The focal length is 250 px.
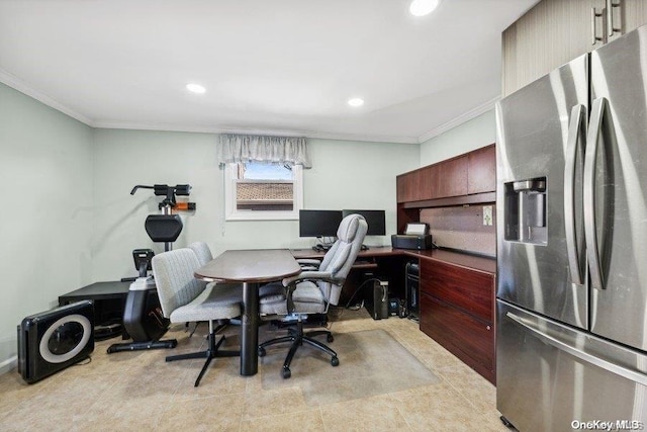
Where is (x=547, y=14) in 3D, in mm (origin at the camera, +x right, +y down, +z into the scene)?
(1182, -1062, 1337)

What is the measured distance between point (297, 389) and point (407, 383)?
785 mm

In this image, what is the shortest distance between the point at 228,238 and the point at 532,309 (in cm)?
310

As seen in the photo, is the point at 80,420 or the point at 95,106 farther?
the point at 95,106

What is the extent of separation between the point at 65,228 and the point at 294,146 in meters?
2.66

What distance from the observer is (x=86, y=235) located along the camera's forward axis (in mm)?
2938

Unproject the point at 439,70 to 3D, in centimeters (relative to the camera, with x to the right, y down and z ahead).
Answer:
(93, -117, 203)

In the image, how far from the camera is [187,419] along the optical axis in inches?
59.7

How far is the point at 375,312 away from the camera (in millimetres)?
2951

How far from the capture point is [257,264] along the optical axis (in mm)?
2107

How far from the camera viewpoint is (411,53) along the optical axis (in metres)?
1.82

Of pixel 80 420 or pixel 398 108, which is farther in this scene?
pixel 398 108

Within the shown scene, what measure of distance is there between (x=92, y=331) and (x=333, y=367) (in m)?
2.14

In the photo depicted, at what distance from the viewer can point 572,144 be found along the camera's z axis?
101 cm

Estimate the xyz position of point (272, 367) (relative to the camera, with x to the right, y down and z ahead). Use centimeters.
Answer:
(-41, 121, 202)

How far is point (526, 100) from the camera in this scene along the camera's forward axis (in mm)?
1262

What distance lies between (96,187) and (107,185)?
0.12 metres

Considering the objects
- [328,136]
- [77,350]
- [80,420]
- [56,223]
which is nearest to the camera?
[80,420]

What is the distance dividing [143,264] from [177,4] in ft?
7.64

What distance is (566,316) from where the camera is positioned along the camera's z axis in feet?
3.56

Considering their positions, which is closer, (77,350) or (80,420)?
(80,420)

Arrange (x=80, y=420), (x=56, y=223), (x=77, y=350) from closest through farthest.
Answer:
(x=80, y=420), (x=77, y=350), (x=56, y=223)

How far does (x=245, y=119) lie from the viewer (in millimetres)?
3033
